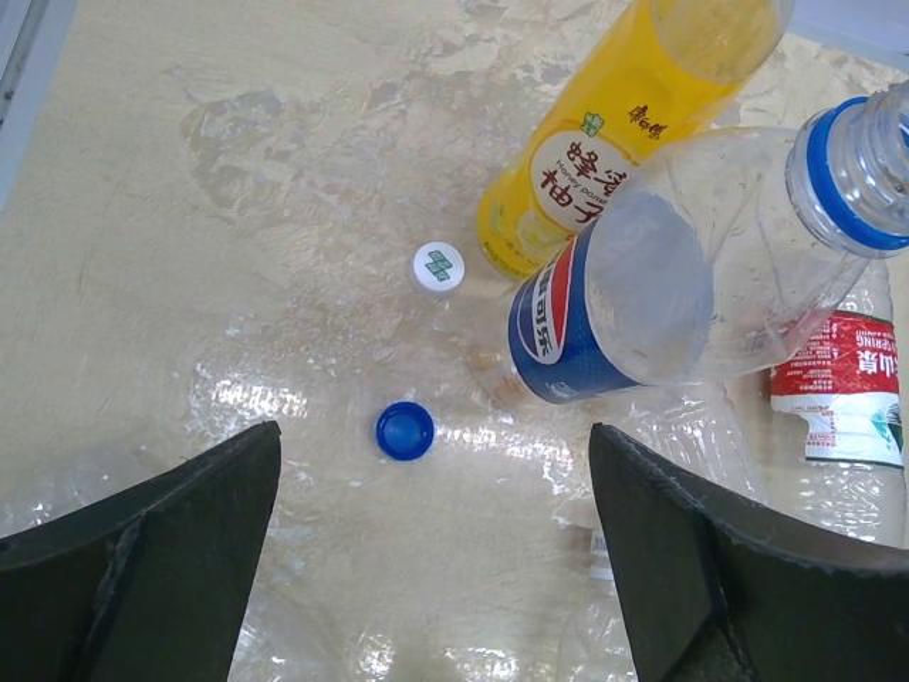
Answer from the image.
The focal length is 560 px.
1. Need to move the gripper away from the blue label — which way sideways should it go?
Left
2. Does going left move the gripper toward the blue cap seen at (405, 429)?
Yes
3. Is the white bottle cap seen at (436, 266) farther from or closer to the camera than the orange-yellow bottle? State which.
Farther
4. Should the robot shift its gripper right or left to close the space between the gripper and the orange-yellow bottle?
Right
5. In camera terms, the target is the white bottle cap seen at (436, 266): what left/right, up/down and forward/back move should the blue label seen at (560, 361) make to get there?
Left 5.1 centimetres, up 4.9 centimetres, forward 9.8 centimetres
